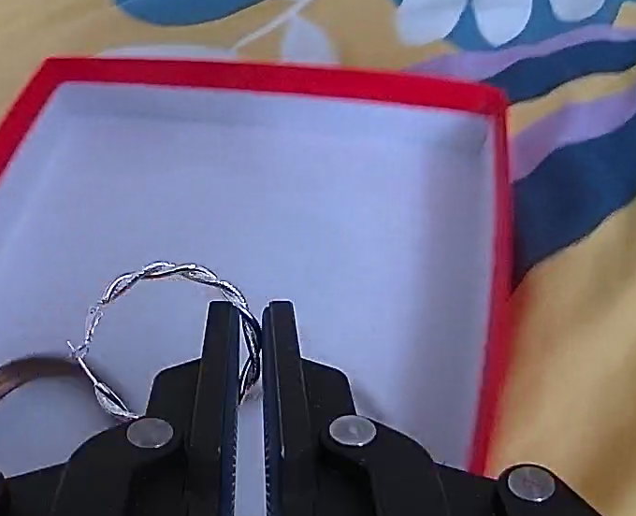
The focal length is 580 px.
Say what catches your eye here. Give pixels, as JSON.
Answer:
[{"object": "twisted silver hoop", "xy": [141, 329]}]

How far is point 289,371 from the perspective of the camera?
9.8 cm

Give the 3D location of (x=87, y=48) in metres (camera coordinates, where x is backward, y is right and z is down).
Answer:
(-0.288, -0.128, -0.115)

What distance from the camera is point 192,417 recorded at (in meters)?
0.088

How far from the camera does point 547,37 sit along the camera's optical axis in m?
0.261

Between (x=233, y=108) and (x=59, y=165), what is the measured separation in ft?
0.293

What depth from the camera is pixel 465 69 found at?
0.251m

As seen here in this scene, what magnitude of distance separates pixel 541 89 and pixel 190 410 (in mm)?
218

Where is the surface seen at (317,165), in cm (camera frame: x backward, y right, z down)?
(-23.9, 0.0, -3.8)

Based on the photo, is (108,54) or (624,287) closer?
(624,287)

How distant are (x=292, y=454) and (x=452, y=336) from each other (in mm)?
128

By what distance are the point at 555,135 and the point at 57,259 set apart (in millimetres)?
216

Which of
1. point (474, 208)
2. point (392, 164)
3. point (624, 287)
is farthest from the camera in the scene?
point (392, 164)

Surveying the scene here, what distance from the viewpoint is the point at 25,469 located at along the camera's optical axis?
7.31 inches

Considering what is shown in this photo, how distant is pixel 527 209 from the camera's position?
0.209 m

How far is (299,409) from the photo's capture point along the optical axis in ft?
0.294

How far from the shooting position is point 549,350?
0.177 metres

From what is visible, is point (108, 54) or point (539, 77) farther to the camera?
point (108, 54)
